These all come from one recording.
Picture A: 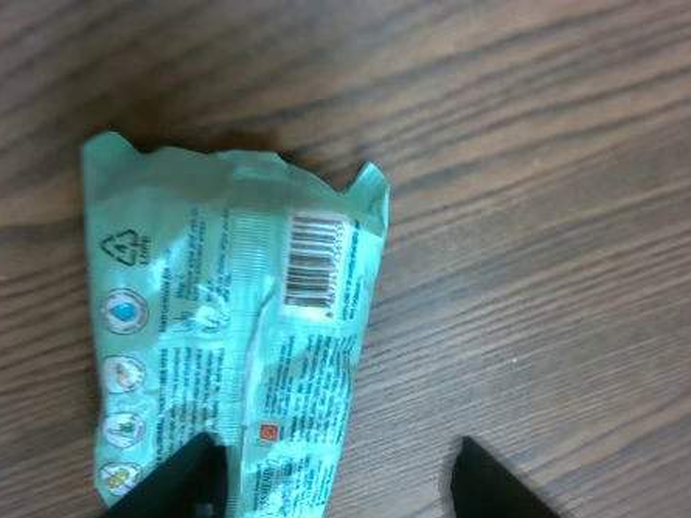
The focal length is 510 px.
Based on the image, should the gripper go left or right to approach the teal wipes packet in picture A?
left
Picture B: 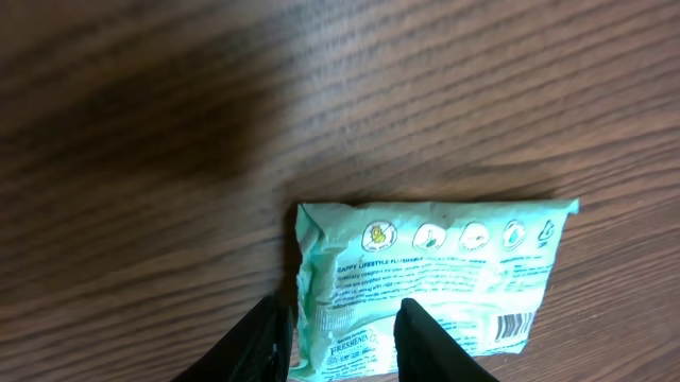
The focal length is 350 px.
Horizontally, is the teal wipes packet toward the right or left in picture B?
right
